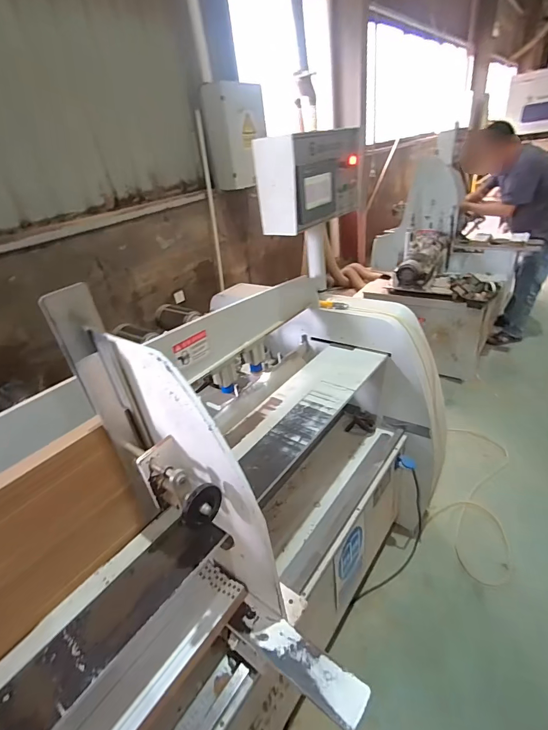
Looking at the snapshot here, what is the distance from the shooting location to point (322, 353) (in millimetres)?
1315

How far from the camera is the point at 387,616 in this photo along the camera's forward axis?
1.267m

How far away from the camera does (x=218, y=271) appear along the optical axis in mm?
2788

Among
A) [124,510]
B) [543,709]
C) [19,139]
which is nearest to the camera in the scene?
[124,510]

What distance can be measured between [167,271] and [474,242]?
2.073 m

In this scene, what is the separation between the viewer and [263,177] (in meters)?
1.068

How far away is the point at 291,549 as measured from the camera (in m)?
1.006

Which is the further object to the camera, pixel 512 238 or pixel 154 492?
pixel 512 238

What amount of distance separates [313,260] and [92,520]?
3.398 ft

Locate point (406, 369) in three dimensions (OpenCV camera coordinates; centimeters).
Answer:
(44.6, 1.6, 122.7)

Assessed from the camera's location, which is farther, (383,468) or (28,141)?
(28,141)

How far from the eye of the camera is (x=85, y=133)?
7.310 ft

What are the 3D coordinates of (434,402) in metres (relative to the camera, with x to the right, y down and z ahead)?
(0.562, 0.131, 1.278)

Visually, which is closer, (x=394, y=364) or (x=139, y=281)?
(x=394, y=364)

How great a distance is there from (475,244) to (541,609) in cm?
198.7

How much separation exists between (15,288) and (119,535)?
170.1cm

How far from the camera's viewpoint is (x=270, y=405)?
109.3 cm

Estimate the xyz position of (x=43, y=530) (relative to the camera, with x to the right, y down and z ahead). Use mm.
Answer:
(-394, 283, 623)

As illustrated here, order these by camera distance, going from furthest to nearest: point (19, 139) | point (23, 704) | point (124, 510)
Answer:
1. point (19, 139)
2. point (124, 510)
3. point (23, 704)

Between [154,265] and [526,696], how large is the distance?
268.3 centimetres

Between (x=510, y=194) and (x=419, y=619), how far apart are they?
238.4cm

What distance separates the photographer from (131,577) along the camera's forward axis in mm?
676

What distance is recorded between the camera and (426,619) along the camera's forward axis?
127.7 centimetres
